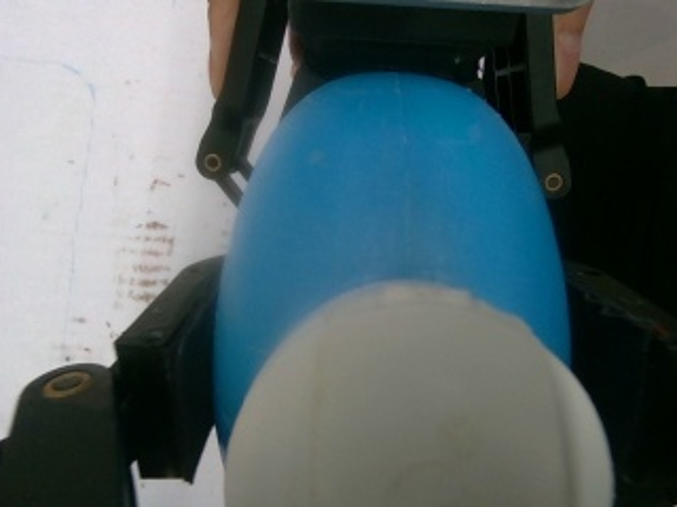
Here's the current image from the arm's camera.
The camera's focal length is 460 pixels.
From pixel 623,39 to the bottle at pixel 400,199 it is 124.2 centimeters.
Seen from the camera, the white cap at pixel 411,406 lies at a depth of 5.4 centimeters.
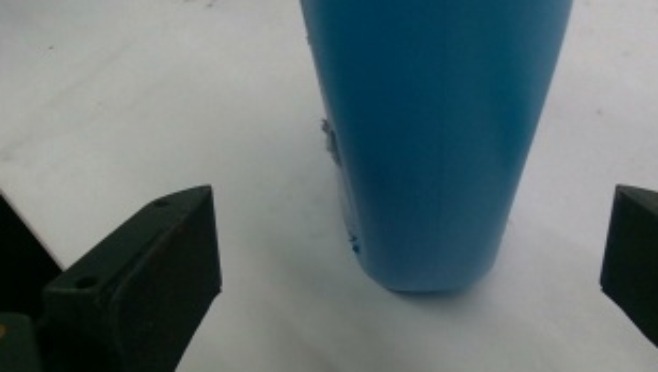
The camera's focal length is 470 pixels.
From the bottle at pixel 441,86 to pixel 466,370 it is 8.8 centimeters.
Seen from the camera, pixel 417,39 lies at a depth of 6.5 centimeters.
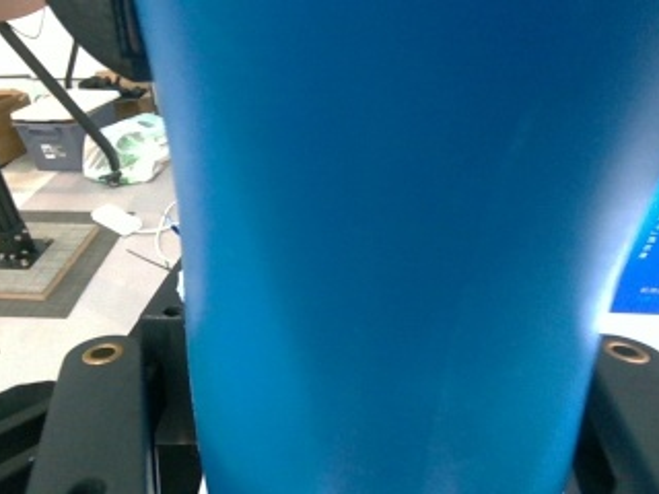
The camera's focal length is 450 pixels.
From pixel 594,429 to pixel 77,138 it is 277.3 centimeters.
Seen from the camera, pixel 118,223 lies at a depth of 188.7 centimeters.
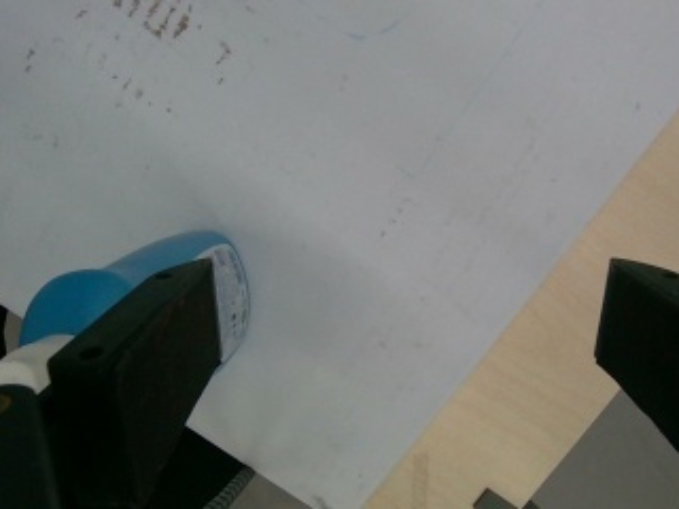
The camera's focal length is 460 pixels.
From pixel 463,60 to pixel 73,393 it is 32.0 centimeters.
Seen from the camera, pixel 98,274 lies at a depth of 18.4 centimeters.
